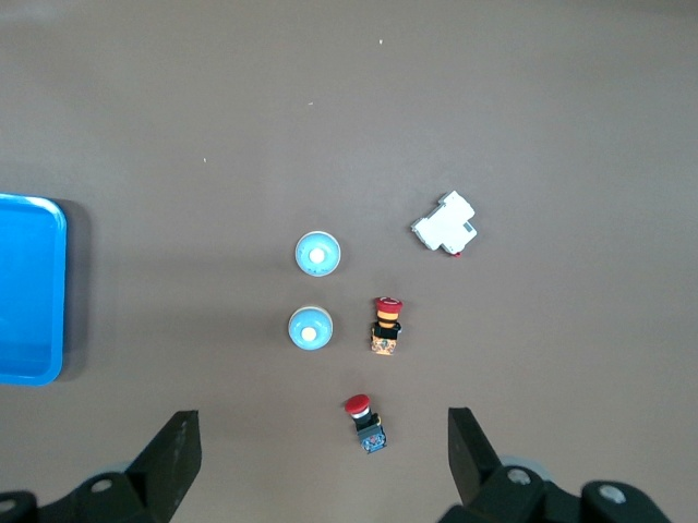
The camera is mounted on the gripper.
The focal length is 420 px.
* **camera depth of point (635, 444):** 65 cm.
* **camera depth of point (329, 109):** 59 cm.
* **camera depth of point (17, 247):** 59 cm.
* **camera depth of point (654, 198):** 61 cm.
